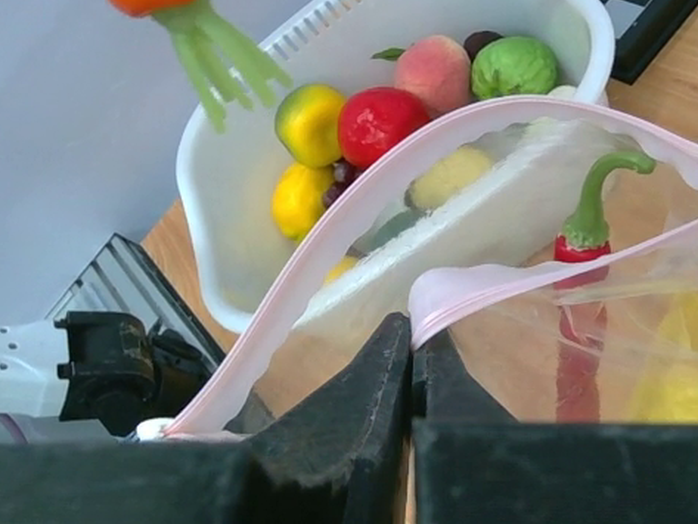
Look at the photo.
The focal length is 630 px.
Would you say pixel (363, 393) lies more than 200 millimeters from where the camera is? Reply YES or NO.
NO
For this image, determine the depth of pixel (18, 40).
69.7 centimeters
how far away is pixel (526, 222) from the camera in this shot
42.1 centimeters
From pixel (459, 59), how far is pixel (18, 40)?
46.2 centimeters
